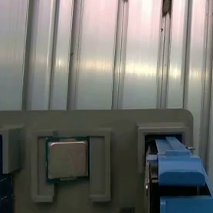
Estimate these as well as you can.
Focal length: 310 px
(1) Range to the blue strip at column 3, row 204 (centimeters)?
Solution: Around 25.9 cm.
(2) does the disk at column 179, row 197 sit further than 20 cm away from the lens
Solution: No.
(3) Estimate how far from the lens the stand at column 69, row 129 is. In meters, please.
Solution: Around 0.268 m.
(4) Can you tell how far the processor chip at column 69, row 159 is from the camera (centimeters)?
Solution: Around 26.0 cm.
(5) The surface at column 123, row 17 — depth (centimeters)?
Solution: Around 27.8 cm.
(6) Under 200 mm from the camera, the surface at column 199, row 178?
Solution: Yes.
